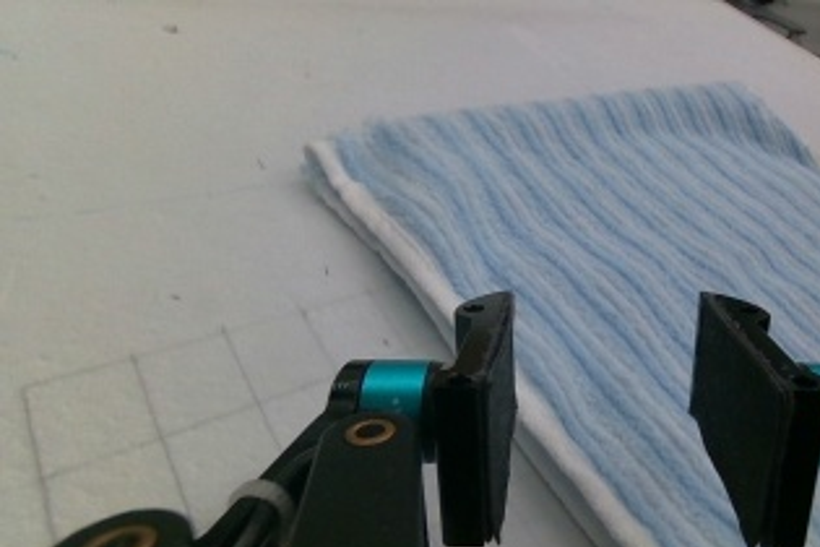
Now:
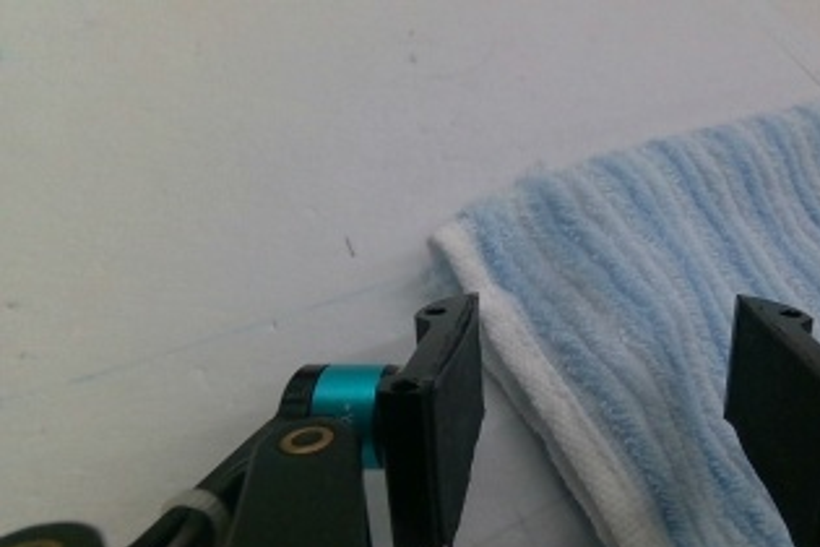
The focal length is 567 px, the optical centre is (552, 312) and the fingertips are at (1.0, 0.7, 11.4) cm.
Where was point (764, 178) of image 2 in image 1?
[536, 131]
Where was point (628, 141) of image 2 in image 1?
[443, 108]
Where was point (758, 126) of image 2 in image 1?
[533, 104]
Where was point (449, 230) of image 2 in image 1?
[320, 144]
